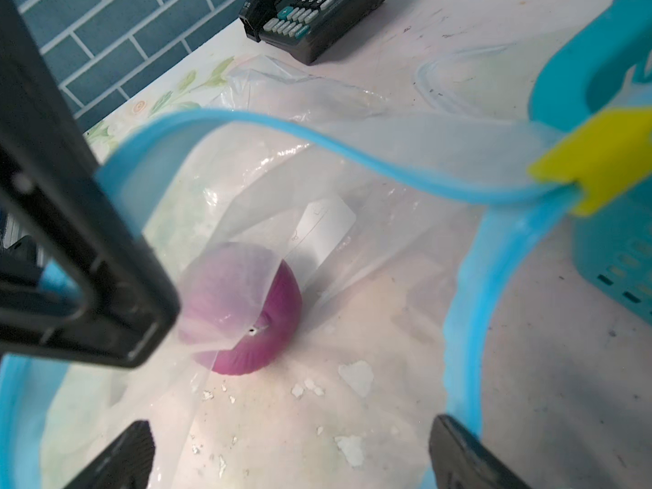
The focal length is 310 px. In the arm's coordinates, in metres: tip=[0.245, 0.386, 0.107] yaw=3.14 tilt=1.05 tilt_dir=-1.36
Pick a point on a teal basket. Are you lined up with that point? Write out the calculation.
Teal basket: pixel (643, 246)
Going straight down, the gripper lands at: (342, 445)
Error right in the picture ≈ 0.129 m
Error up in the picture ≈ 0.054 m
Picture right, in the arm's axes = (cos(yaw), sin(yaw)) = (cos(3.14), sin(3.14)) = (-1.000, 0.002)
Picture up, in the arm's axes = (-sin(yaw), cos(yaw)) = (-0.002, -1.000)
Move = error right × picture right + error up × picture up = 0.129 × (-1.000, 0.002) + 0.054 × (-0.002, -1.000) = (-0.129, -0.054) m
New position = tip + move = (0.245, 0.386) + (-0.129, -0.054) = (0.116, 0.332) m
Distance to move = √((-0.129)² + (-0.054)²) = 0.140 m
Lined up (within 0.02 m)? 0.140 ≥ 0.02, so no
